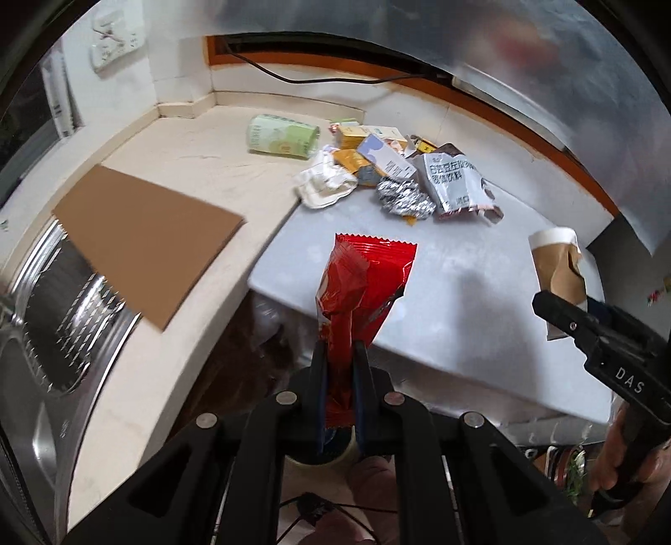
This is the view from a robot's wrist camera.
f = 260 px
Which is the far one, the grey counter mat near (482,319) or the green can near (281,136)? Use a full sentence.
In terms of distance to the camera, between the grey counter mat near (482,319) and the green can near (281,136) the larger belongs to the green can.
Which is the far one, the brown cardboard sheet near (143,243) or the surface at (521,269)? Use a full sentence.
In terms of distance to the camera, between the brown cardboard sheet near (143,243) and the surface at (521,269) the larger belongs to the surface at (521,269).
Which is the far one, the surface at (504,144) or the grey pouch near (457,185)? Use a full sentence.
In terms of distance to the camera, between the surface at (504,144) and the grey pouch near (457,185) the larger belongs to the surface at (504,144).
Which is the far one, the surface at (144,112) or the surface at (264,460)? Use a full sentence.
In terms of distance to the camera, between the surface at (144,112) and the surface at (264,460) the larger belongs to the surface at (144,112).
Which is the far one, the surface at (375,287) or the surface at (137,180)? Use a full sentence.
In terms of distance to the camera, between the surface at (375,287) and the surface at (137,180) the larger belongs to the surface at (137,180).
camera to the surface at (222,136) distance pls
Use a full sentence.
As far as I can tell, the surface at (222,136) is 0.417 m from the camera.
